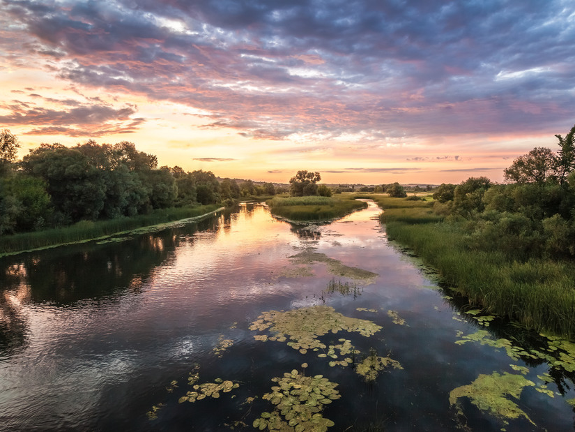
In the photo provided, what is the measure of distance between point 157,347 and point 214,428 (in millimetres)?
4540

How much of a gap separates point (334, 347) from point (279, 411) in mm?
3286

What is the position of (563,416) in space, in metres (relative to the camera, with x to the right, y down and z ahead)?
(6.19, 4.50, 6.17)

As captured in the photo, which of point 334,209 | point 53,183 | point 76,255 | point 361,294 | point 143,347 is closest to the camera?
point 143,347

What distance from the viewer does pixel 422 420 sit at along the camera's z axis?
630cm

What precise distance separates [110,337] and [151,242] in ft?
67.6

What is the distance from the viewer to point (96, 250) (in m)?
25.8

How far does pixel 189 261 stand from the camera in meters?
22.0

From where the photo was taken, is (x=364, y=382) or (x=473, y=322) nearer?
(x=364, y=382)

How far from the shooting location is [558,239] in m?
13.5

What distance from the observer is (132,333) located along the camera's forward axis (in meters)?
11.1

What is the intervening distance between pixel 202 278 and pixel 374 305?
988 cm

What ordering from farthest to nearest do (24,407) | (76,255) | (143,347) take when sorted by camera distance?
(76,255) > (143,347) > (24,407)

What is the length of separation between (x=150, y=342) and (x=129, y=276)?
31.3ft

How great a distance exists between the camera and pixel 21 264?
21.6 meters

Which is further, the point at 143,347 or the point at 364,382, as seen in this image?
the point at 143,347

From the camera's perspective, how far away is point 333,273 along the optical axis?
18.0 meters

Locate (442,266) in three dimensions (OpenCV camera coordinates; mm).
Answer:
(9149, 3006, 16790)

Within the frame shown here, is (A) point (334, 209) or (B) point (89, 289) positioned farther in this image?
(A) point (334, 209)

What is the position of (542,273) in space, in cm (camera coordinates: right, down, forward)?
(1097, 249, 1190)

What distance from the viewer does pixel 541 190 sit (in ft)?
54.8

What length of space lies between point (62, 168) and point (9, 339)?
26837 mm

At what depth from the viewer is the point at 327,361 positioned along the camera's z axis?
873 centimetres
